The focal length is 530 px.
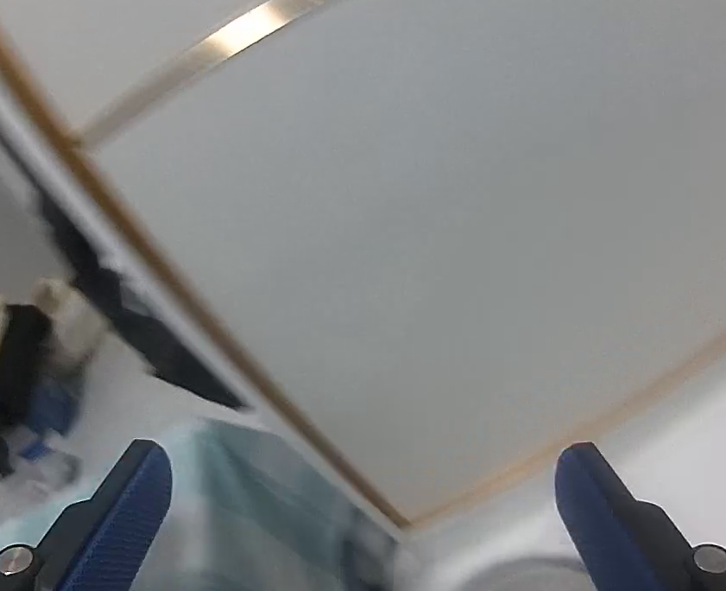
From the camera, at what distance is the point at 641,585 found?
0.221ft

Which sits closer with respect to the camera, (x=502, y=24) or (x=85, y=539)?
(x=85, y=539)

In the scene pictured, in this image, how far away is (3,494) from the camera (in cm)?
116.8

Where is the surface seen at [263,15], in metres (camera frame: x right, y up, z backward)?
(-0.061, 0.172, -0.290)

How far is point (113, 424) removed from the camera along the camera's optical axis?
4.582 ft

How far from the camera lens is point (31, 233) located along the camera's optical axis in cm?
229.2

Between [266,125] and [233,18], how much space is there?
0.07 m

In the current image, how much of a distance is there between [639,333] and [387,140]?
0.35 metres

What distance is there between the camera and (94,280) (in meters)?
0.55

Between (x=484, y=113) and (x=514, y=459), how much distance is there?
0.40 m

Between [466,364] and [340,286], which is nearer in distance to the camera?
[340,286]

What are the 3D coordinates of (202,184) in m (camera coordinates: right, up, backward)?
(-0.107, 0.074, -0.339)

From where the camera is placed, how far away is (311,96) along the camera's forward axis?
324mm

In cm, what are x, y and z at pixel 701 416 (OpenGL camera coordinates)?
(47.9, -17.0, -63.0)

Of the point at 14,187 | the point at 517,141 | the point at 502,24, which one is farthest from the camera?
the point at 14,187

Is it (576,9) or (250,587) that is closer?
(576,9)

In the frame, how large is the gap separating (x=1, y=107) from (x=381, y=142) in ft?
0.86

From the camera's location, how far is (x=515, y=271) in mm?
431

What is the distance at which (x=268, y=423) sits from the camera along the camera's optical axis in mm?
459

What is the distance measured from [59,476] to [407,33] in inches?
54.95

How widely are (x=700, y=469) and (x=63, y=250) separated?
0.83m

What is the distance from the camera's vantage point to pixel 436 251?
0.40m

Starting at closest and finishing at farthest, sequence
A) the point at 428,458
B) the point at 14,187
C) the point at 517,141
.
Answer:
the point at 517,141 < the point at 428,458 < the point at 14,187
